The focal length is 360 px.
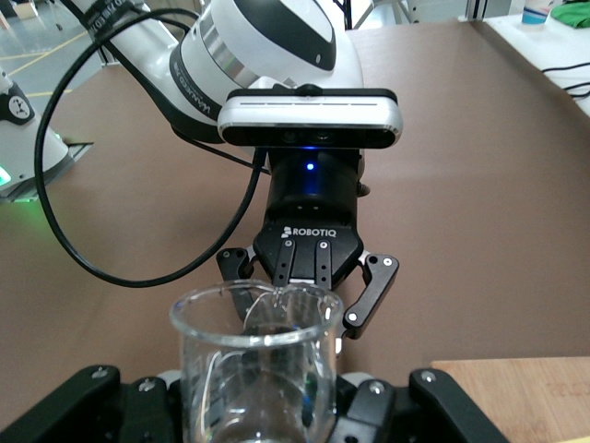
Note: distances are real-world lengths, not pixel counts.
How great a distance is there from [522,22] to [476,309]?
3.152 ft

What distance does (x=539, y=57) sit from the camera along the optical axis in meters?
0.775

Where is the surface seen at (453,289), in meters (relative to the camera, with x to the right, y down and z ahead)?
(0.164, 0.070, 0.373)

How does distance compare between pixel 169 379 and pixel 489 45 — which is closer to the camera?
pixel 169 379

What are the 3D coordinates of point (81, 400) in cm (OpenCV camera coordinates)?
(-5.7, 4.6, 9.3)

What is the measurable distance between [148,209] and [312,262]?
40.8 centimetres

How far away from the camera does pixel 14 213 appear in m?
0.589

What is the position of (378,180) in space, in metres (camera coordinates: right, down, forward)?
(0.120, -0.063, 0.528)

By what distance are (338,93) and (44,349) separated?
411 millimetres

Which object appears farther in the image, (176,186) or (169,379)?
(176,186)

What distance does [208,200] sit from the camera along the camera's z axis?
546 mm

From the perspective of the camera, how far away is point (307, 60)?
0.791ft

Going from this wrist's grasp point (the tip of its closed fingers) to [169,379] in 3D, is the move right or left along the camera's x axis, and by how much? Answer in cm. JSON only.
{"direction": "left", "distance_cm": 3.2}

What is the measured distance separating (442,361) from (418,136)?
40.1cm

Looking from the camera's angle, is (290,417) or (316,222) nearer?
(290,417)

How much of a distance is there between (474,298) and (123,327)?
37.6 cm

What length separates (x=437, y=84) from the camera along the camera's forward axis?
744mm

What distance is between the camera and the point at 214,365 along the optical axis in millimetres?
103

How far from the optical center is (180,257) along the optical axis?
0.464 m

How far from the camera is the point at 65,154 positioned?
2.313 ft

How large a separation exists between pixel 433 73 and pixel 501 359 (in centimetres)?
67.5

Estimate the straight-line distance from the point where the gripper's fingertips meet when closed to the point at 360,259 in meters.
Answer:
0.095

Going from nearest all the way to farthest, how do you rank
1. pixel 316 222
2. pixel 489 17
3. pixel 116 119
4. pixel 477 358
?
pixel 316 222, pixel 477 358, pixel 116 119, pixel 489 17

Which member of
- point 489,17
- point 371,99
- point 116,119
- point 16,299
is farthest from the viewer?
point 489,17

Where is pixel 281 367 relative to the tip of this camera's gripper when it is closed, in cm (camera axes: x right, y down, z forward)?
(0.6, -1.9, -6.3)

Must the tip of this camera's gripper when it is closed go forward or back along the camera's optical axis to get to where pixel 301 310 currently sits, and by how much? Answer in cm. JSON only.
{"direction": "back", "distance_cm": 2.8}

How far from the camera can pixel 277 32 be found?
0.231 metres
